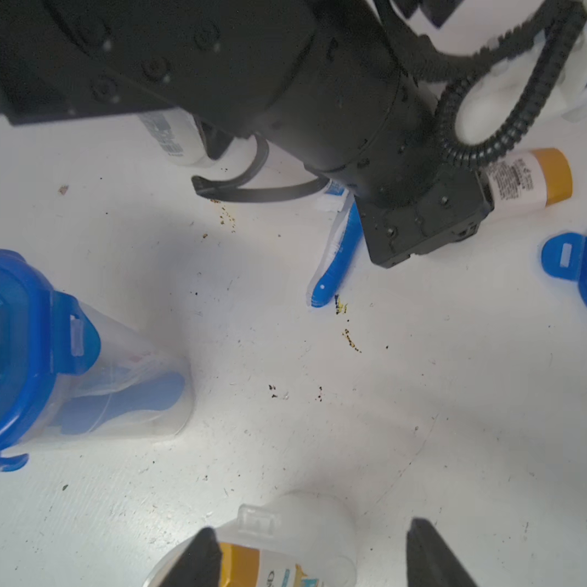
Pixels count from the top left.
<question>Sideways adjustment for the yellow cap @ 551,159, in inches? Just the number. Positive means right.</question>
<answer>+7.0</answer>
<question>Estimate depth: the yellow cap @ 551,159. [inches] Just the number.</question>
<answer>10.1</answer>
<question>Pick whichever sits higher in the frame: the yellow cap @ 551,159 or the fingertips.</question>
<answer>the yellow cap @ 551,159</answer>
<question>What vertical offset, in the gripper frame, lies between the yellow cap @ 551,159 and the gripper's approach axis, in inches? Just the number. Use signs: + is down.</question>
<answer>-3.0</answer>
